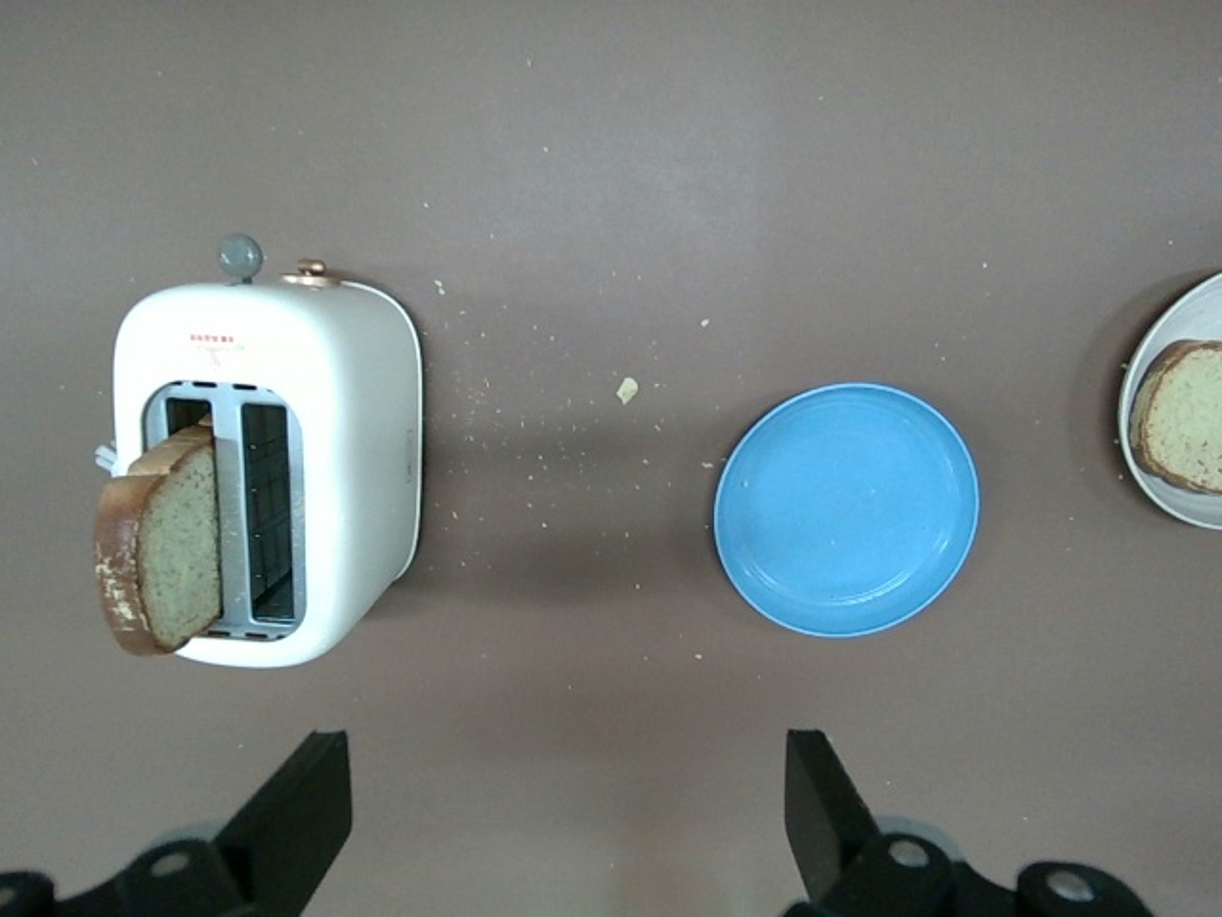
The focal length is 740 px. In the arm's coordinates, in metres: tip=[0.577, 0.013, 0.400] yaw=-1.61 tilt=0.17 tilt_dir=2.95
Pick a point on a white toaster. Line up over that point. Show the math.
White toaster: pixel (302, 363)
Where the gripper would land: (617, 409)
Offset right in the image: about -0.162 m
Offset up in the image: about 0.058 m
Image right, in the arm's axes = (cos(yaw), sin(yaw)) = (cos(-1.61), sin(-1.61)) = (-0.039, -0.999)
Image up, in the arm's axes = (-sin(yaw), cos(yaw)) = (0.999, -0.039)
Move = offset right * image right + offset up * image up = -0.162 * (-0.039, -0.999) + 0.058 * (0.999, -0.039) = (0.064, 0.160) m
New position = tip + move = (0.577, 0.013) + (0.064, 0.160) = (0.641, 0.173) m
Length of the move = sqrt(0.064^2 + 0.160^2) = 0.172 m
Lined up before moving (within 0.02 m)? 0.172 >= 0.02, so no
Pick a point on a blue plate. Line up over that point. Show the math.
Blue plate: pixel (846, 511)
Where the gripper would land: (617, 409)
Offset right in the image: about 0.174 m
Offset up in the image: about -0.081 m
Image right, in the arm's axes = (cos(yaw), sin(yaw)) = (cos(-1.61), sin(-1.61)) = (-0.039, -0.999)
Image up, in the arm's axes = (-sin(yaw), cos(yaw)) = (0.999, -0.039)
Move = offset right * image right + offset up * image up = 0.174 * (-0.039, -0.999) + (-0.081) * (0.999, -0.039) = (-0.088, -0.171) m
New position = tip + move = (0.577, 0.013) + (-0.088, -0.171) = (0.489, -0.158) m
Length of the move = sqrt((-0.088)^2 + (-0.171)^2) = 0.192 m
Lined up before moving (within 0.02 m)? 0.192 >= 0.02, so no
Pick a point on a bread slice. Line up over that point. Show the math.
Bread slice: pixel (155, 530)
Where the gripper would land: (617, 409)
Offset right in the image: about -0.223 m
Offset up in the image: about -0.017 m
Image right, in the arm's axes = (cos(yaw), sin(yaw)) = (cos(-1.61), sin(-1.61)) = (-0.039, -0.999)
Image up, in the arm's axes = (-sin(yaw), cos(yaw)) = (0.999, -0.039)
Move = offset right * image right + offset up * image up = -0.223 * (-0.039, -0.999) + (-0.017) * (0.999, -0.039) = (-0.008, 0.223) m
New position = tip + move = (0.577, 0.013) + (-0.008, 0.223) = (0.569, 0.236) m
Length of the move = sqrt((-0.008)^2 + 0.223^2) = 0.223 m
Lined up before moving (within 0.02 m)? 0.223 >= 0.02, so no
